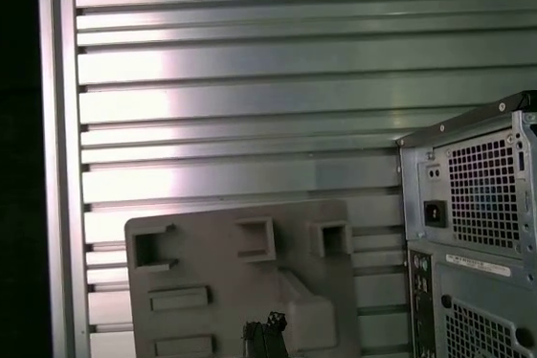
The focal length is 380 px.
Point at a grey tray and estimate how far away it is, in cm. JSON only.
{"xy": [221, 273], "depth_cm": 36.7}
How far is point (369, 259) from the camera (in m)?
0.379
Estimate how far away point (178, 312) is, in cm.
36.4
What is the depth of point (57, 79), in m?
0.377
